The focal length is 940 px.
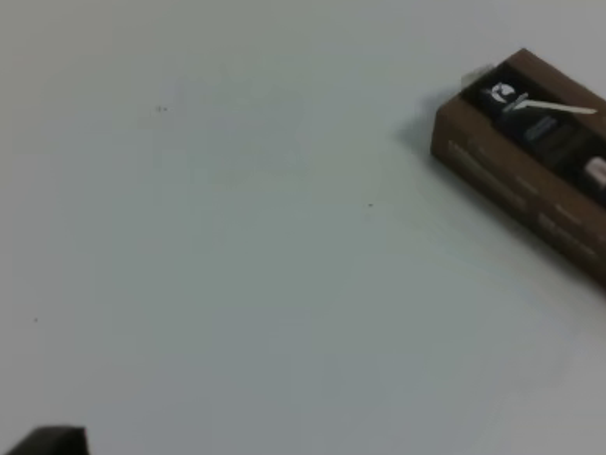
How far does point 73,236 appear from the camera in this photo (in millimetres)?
458

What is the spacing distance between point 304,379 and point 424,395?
0.053 m

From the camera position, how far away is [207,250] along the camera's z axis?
457 mm

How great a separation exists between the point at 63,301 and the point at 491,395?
0.198m

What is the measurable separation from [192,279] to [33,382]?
0.084m

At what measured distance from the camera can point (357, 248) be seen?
0.462m

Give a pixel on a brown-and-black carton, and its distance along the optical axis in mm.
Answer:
(600,186), 450 mm

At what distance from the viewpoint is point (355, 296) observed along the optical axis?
1.457 ft

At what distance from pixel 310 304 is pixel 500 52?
211 millimetres

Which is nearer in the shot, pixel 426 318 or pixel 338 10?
pixel 426 318

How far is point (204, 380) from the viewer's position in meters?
0.413

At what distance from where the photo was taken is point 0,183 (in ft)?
1.563

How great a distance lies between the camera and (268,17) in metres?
0.564

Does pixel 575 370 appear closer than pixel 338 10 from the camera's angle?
Yes

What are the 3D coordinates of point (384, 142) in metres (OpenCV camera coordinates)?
(0.044, -0.046, 0.506)

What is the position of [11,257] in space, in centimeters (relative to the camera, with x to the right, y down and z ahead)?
(-13.7, 1.4, 44.9)

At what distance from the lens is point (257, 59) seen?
54.2 centimetres

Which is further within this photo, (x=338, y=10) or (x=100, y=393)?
(x=338, y=10)
